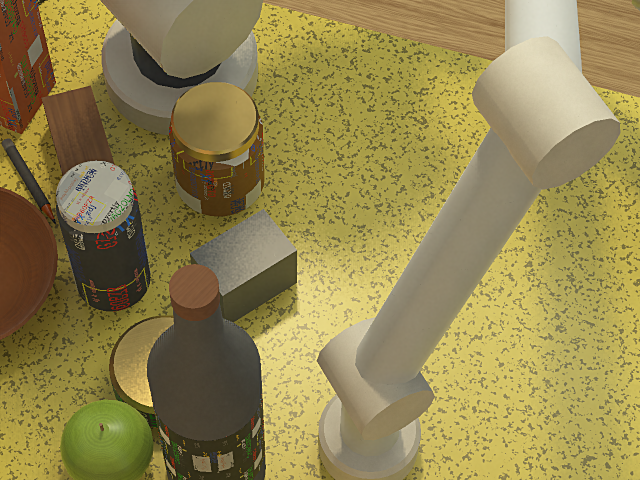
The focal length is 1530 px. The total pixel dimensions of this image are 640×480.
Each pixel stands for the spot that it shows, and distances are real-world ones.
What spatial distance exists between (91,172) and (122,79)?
194mm

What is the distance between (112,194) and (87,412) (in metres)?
0.163

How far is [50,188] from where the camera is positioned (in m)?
1.301

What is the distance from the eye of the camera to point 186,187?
126.0 cm

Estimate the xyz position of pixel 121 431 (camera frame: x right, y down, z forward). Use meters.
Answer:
(-0.146, 0.141, 1.125)

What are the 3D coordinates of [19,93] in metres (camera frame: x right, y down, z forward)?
(-0.254, -0.124, 1.290)

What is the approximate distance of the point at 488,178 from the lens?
2.937ft

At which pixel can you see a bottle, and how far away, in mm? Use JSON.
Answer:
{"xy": [206, 387], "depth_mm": 981}

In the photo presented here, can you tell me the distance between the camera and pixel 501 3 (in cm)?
228.6

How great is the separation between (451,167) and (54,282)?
0.351 metres

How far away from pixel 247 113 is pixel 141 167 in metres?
0.137

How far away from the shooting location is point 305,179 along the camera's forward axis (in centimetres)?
130.9

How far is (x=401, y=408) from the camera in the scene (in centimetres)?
105.7

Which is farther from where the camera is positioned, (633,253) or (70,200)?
(633,253)

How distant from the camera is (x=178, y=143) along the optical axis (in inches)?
47.96

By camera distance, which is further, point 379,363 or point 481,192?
point 379,363

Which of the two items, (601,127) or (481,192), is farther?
(481,192)

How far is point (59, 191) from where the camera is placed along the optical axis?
3.718 feet
